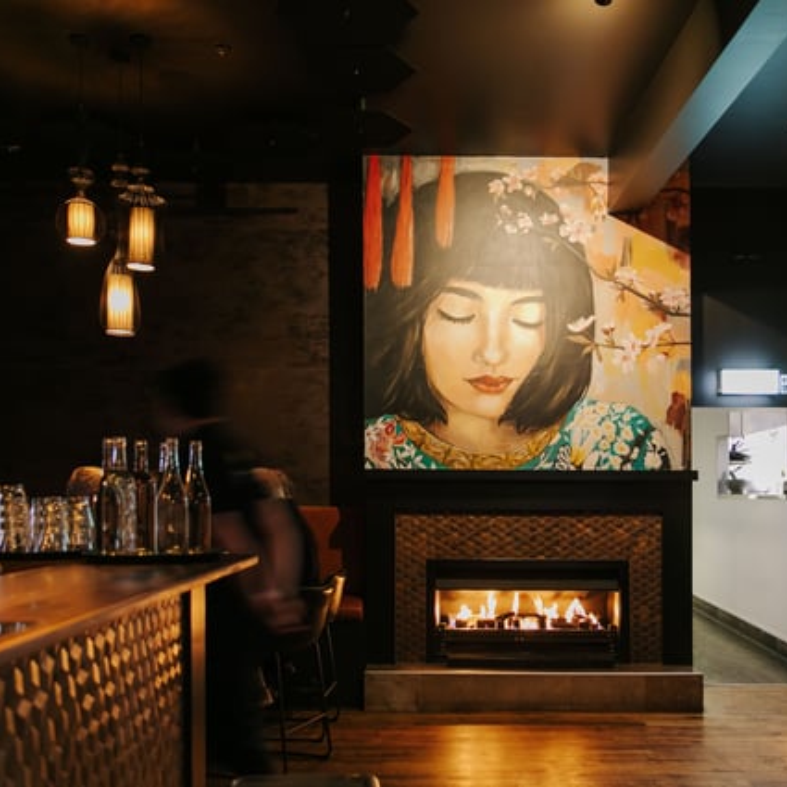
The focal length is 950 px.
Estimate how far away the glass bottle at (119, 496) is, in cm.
237.9
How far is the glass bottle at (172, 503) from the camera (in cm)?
248.6
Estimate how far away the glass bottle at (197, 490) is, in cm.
257.6
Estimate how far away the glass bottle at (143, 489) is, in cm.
244.1
